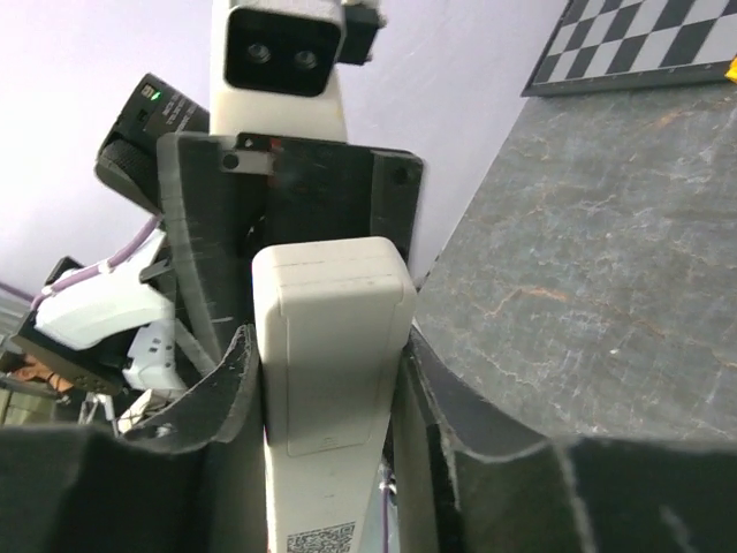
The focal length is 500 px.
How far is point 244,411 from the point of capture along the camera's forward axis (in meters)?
0.086

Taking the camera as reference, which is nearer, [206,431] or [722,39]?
[206,431]

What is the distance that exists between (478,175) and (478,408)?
0.692 meters

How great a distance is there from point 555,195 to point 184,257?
43.9 centimetres

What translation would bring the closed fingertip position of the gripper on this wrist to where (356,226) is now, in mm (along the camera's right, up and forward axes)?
(4, 37, 52)

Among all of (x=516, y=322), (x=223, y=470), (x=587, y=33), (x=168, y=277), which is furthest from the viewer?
(x=587, y=33)

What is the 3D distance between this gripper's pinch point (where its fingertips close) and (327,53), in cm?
11.0

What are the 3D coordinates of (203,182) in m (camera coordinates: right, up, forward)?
(-0.059, 0.033, 0.175)

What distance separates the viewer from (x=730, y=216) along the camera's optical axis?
1.092 feet

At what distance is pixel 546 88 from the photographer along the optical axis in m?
0.583

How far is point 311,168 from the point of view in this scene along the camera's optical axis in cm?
19.5

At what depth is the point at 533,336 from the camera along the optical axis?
46.8 cm

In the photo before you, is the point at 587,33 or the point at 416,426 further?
the point at 587,33

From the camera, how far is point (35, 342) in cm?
43.0

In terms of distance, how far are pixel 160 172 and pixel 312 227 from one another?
0.061m

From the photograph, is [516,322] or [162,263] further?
[516,322]

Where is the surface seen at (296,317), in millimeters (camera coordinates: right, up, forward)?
(-15, -9, 105)

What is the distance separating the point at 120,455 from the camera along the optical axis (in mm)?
42

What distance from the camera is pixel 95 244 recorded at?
0.736 meters

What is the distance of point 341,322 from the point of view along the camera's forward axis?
11.0 centimetres

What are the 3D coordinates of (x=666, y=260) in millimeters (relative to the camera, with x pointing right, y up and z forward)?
(213, 11, 366)

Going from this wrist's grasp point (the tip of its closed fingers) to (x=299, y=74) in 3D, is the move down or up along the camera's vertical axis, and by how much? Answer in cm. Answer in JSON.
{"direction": "up", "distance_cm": 9.7}

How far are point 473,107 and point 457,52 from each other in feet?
0.257

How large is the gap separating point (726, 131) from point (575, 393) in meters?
0.216

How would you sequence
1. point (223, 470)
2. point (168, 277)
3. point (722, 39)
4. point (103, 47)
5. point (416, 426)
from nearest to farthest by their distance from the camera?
point (223, 470) < point (416, 426) < point (168, 277) < point (722, 39) < point (103, 47)

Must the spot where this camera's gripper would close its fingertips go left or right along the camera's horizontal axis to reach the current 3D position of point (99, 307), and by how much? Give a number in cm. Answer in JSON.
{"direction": "left", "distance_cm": 21.0}

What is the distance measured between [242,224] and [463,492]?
0.140m
